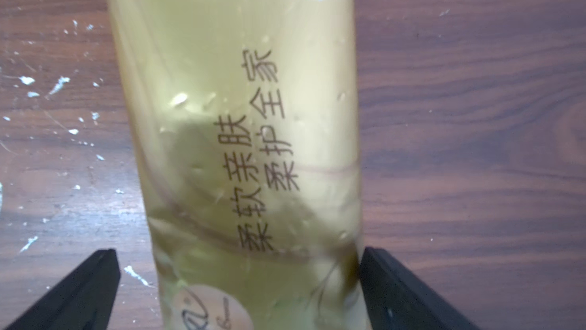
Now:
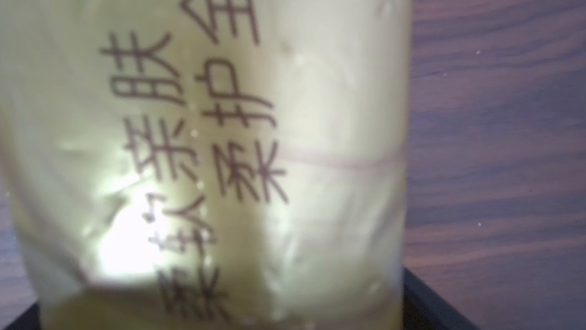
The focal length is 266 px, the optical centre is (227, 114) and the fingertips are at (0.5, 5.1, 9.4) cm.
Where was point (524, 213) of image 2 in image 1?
[466, 233]
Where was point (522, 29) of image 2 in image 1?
[461, 98]
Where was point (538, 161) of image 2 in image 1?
[475, 194]
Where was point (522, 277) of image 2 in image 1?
[465, 285]
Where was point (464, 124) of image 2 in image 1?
[420, 162]
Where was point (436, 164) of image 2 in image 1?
[399, 190]
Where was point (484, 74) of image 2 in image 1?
[434, 127]
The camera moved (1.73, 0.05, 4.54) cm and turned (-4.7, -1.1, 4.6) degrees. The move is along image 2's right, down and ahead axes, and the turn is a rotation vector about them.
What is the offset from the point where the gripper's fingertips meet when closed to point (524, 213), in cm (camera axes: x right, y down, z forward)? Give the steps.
Same point in image 1: (466, 233)
Lens distortion: small
With the camera's turn undone = (466, 233) rotated by (4.7, 1.1, -4.6) degrees = (476, 190)
Parallax in x = 476 - 524 = -48 px
Pixels from centre = 476 - 227 = 249 px
Depth = (focal length · move right - pixels from centre · move ahead) / parallax = (266 · 1.73 - 249 · 4.54) / (-48) = (460.18 - 1130.46) / (-48) = -670.28 / (-48) = 14.0 cm
Right of the camera ≈ 15.7 cm
Down from the camera ≈ 4.9 cm
From the fingertips = (right, down, depth) - fingertips = (15.7, 4.9, 14.0) - (0.5, 5.1, 9.4) = (15.2, -0.2, 4.6) cm
Between the fingers? no
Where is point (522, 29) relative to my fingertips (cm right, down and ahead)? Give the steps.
Same point in image 1: (461, 98)
Lens distortion: small
With the camera's turn undone = (461, 98) rotated by (4.7, 1.1, -4.6) degrees = (470, 56)
Parallax in x = 470 - 522 = -52 px
Pixels from centre = 470 - 227 = 243 px
Depth = (focal length · move right - pixels from centre · move ahead) / parallax = (266 · 1.73 - 243 · 4.54) / (-52) = (460.18 - 1103.22) / (-52) = -643.04 / (-52) = 12.4 cm
Right of the camera ≈ 13.8 cm
Down from the camera ≈ -3.7 cm
From the fingertips = (right, down, depth) - fingertips = (13.8, -3.7, 12.4) - (0.5, 5.1, 9.4) = (13.3, -8.8, 3.0) cm
Between the fingers? no
